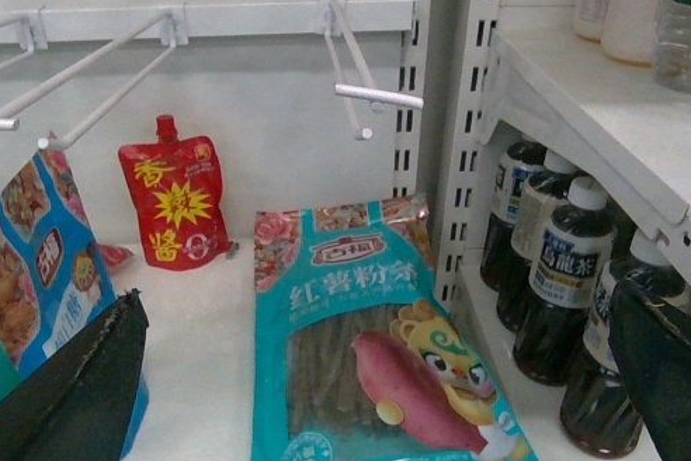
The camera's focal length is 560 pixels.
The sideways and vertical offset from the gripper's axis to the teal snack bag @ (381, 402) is 4 centimeters right and 27 centimeters down.
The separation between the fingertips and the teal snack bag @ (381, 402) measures 34 centimeters.
